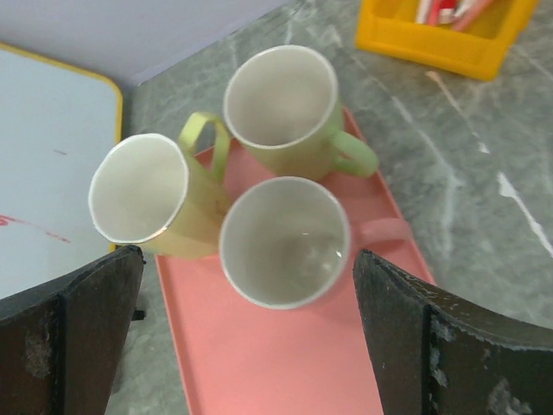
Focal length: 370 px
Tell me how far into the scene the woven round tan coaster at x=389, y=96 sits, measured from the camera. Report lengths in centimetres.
I can't answer that: there isn't a woven round tan coaster in the photo.
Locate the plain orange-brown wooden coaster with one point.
This image doesn't seem to have a plain orange-brown wooden coaster in it.
